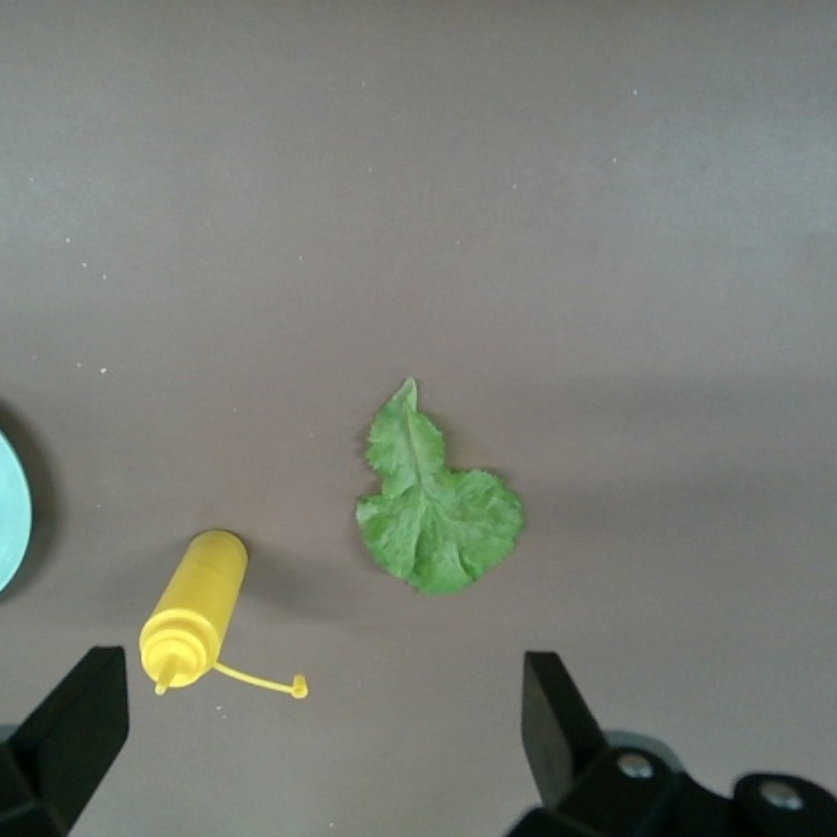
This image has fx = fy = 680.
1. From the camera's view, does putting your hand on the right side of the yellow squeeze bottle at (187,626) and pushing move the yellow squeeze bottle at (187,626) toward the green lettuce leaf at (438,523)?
no
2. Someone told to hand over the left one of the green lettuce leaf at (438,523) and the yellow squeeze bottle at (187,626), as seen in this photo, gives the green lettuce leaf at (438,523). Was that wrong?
yes
